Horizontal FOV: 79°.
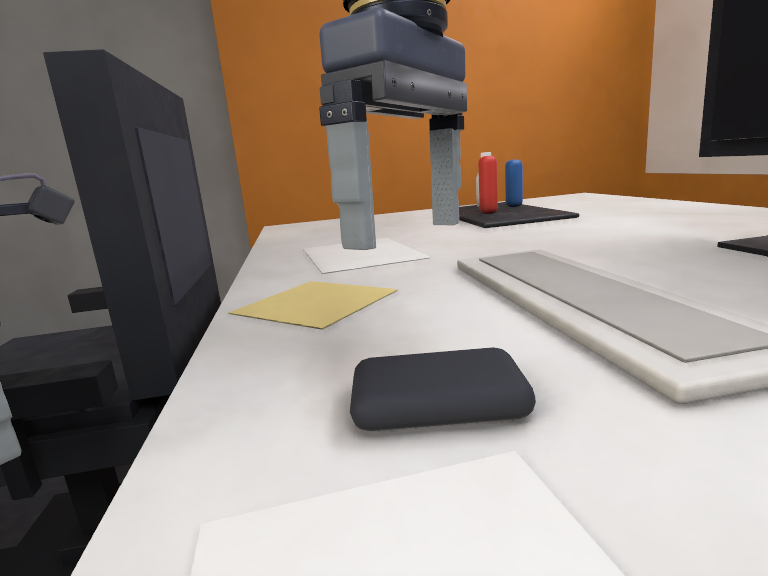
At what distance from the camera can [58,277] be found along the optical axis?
2.44 metres

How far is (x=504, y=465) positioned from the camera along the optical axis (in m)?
0.29

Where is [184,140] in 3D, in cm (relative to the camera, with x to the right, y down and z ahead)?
(-45.1, -33.3, 104.5)

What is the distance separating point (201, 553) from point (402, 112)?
1.005 ft

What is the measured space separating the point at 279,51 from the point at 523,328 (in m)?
1.80

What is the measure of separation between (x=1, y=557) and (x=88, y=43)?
2.19 m

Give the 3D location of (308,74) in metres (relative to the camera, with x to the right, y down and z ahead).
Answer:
(-0.315, -0.892, 1.932)

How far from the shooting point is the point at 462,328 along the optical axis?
1.764ft

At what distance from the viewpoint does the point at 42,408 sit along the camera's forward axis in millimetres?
671

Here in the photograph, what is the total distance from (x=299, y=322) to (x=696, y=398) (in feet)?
1.41

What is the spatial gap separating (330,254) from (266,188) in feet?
3.63

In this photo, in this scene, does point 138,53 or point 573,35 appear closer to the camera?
point 573,35

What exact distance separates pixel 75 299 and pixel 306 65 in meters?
1.29

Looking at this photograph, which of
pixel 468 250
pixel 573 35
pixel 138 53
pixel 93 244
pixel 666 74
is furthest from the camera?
pixel 138 53

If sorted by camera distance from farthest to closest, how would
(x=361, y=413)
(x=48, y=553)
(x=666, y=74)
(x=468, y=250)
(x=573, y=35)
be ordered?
(x=573, y=35)
(x=666, y=74)
(x=48, y=553)
(x=468, y=250)
(x=361, y=413)

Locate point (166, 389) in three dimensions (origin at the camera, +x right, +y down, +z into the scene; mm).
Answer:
(-371, 173, 789)

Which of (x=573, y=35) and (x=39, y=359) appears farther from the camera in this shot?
(x=573, y=35)

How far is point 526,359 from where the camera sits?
44.4 centimetres

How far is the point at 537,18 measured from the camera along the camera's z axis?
80.47 inches

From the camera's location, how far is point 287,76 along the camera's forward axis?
6.298 feet

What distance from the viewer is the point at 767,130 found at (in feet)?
2.44

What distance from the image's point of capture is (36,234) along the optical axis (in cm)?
236.9

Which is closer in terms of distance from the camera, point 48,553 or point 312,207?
point 48,553
